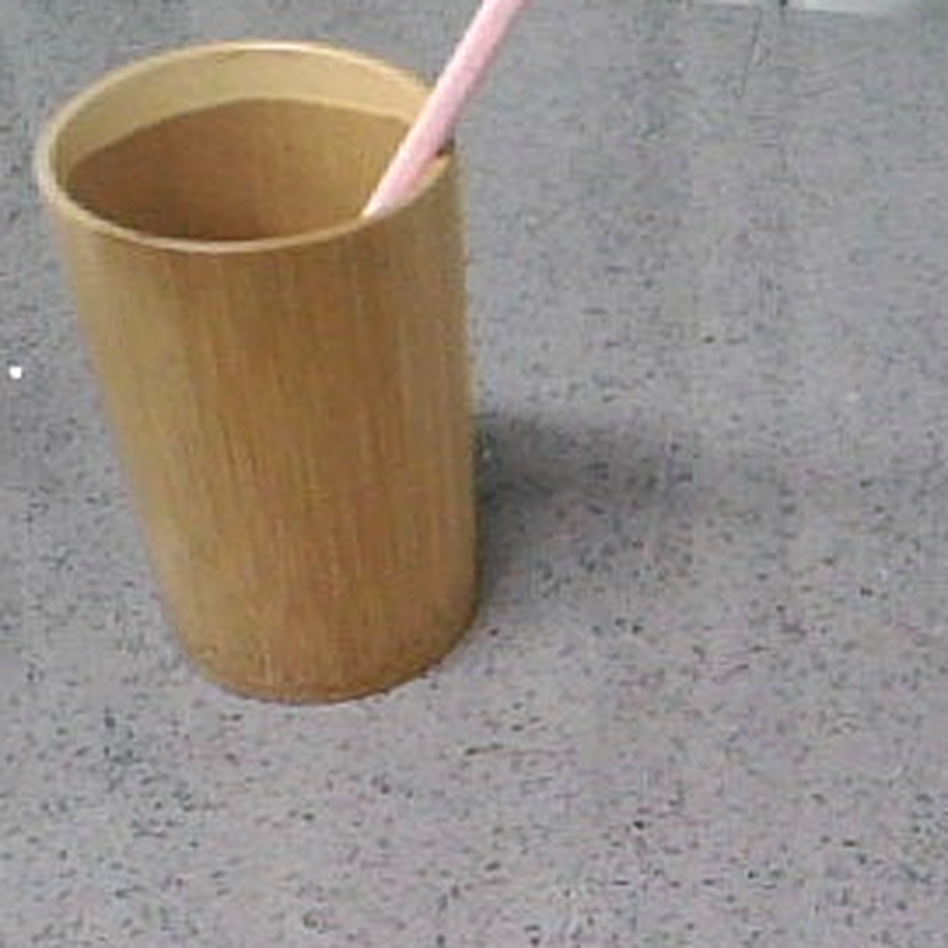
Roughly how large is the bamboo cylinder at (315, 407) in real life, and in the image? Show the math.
Physical size: about 14.6 cm
Endpoints: (209, 48), (397, 685)
Apparent size = sqrt((397 - 209)^2 + (685 - 48)^2) = 664 px
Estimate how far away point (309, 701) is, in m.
0.414
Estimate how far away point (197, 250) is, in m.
0.319
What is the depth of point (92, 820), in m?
0.392
